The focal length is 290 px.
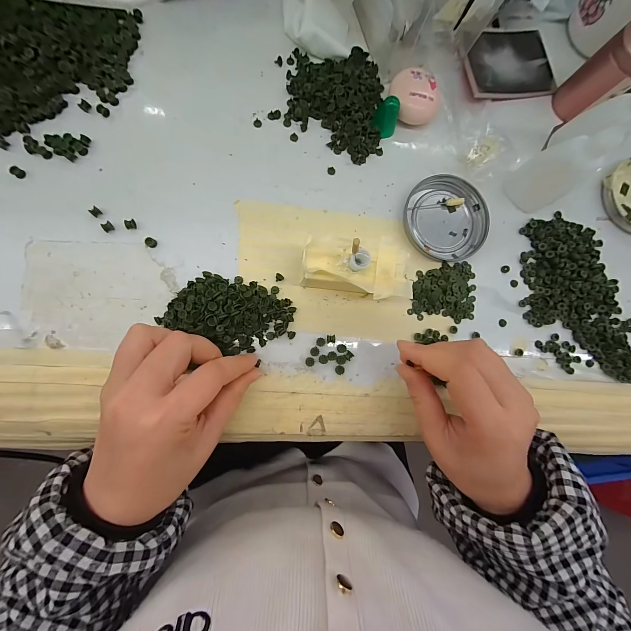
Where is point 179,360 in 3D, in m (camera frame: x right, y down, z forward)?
(-0.082, 0.027, 0.172)

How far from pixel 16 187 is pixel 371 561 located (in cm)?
38.4

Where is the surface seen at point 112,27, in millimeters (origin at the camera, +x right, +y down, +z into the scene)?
(-172, -245, 244)

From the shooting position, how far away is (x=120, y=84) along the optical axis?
0.797 ft

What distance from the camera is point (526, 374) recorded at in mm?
263

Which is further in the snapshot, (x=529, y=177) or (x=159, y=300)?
(x=529, y=177)

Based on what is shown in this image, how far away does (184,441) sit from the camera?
0.166 metres

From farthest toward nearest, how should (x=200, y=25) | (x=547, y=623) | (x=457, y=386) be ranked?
(x=200, y=25) → (x=547, y=623) → (x=457, y=386)

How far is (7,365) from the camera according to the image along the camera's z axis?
215 mm

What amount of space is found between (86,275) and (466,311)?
32.2cm

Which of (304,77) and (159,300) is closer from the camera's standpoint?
(159,300)

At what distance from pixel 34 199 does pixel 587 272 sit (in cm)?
48.2

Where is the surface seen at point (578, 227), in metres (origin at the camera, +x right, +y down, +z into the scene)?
(0.261, -0.087, 0.284)

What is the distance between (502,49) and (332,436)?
1.339 feet

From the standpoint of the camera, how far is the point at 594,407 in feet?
0.863

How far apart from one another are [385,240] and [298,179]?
0.100 meters

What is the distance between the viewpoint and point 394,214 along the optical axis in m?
0.264

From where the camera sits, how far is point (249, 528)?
203mm

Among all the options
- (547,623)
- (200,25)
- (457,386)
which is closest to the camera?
(457,386)

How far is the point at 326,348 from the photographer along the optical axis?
0.244 m

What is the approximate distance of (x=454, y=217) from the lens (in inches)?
10.67

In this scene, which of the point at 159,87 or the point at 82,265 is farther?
the point at 159,87

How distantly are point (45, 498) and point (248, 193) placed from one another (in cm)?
24.7
